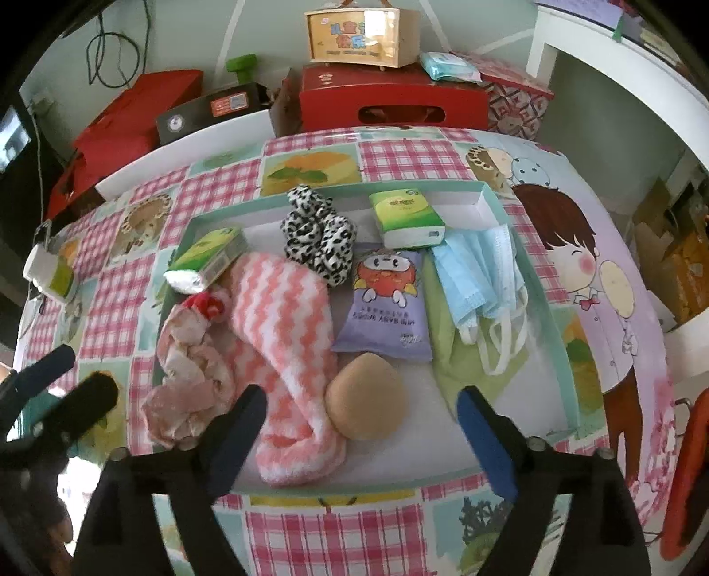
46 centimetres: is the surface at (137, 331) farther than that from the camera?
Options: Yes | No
No

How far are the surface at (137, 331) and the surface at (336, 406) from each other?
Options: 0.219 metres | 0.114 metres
0.219 metres

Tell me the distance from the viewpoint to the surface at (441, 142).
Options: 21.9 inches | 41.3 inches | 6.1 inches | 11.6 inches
11.6 inches

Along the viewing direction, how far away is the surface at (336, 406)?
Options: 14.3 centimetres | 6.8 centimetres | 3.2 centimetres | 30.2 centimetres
14.3 centimetres

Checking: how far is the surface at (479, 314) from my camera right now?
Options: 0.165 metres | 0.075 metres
0.165 metres

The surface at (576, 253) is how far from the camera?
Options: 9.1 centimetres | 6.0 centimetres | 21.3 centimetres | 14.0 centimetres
21.3 centimetres

